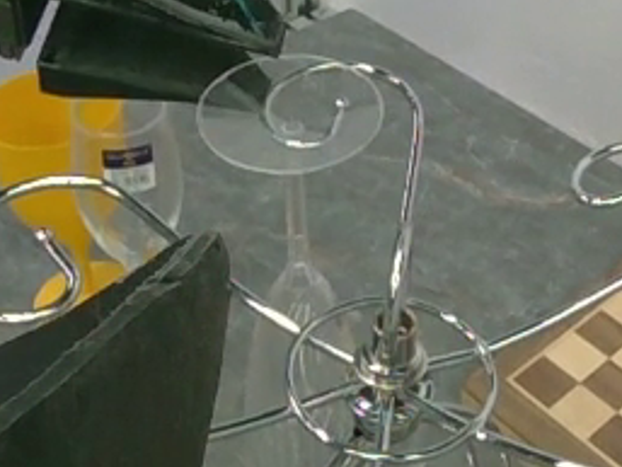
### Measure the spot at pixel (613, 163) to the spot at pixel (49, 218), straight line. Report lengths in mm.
About 456 millimetres

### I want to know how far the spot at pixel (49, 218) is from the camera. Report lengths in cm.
About 67.7 centimetres

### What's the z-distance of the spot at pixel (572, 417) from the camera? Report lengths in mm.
About 639 millimetres

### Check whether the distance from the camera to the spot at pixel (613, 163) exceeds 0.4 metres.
Yes

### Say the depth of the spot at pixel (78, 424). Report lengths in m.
About 0.098 metres

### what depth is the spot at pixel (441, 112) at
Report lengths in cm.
About 92.0 centimetres

